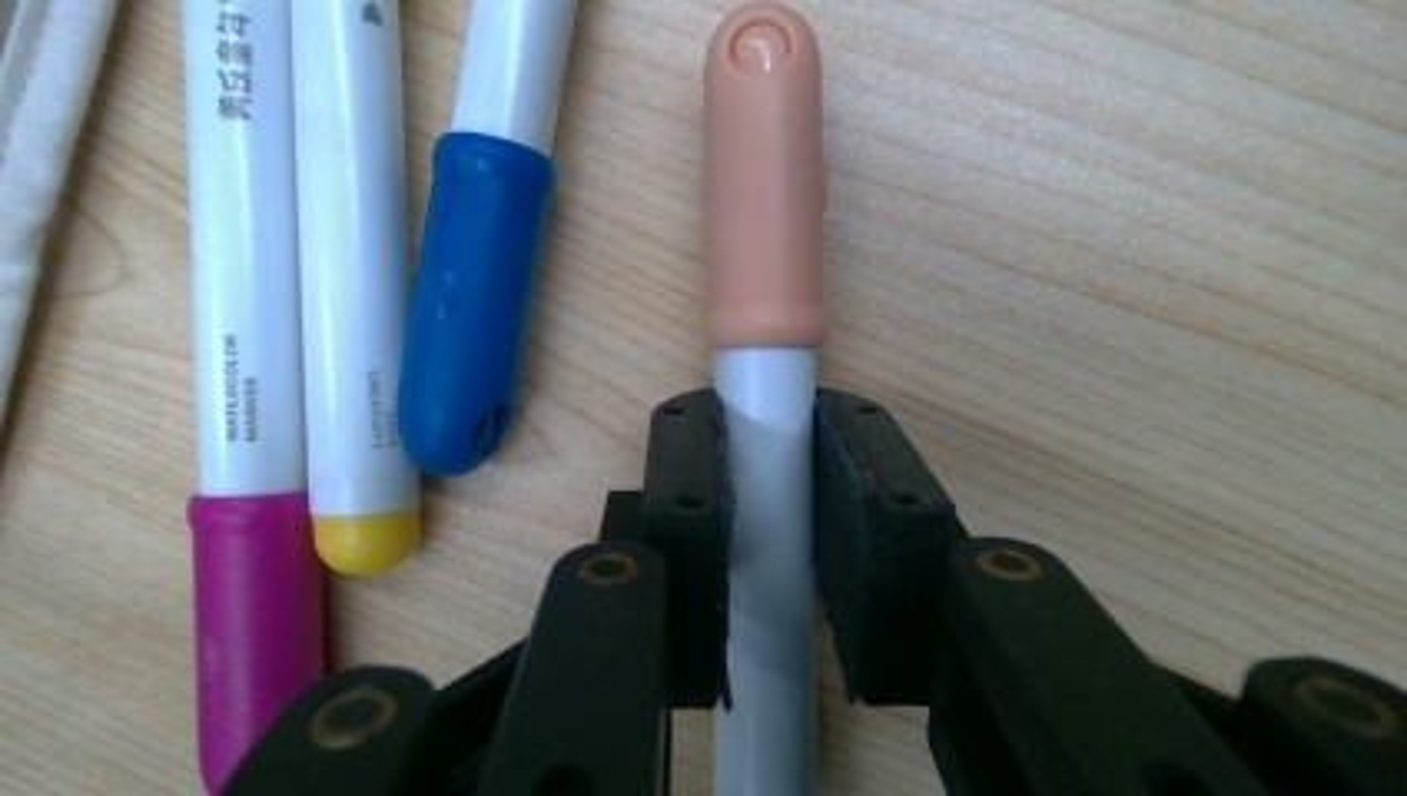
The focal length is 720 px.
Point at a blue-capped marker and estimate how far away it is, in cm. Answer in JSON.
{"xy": [489, 190], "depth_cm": 9.8}
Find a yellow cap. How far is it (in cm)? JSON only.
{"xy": [363, 542], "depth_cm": 10.3}
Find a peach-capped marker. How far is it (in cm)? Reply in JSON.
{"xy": [764, 164], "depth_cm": 8.1}
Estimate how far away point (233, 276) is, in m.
0.102
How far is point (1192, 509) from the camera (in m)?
0.108
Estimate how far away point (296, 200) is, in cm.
10.5
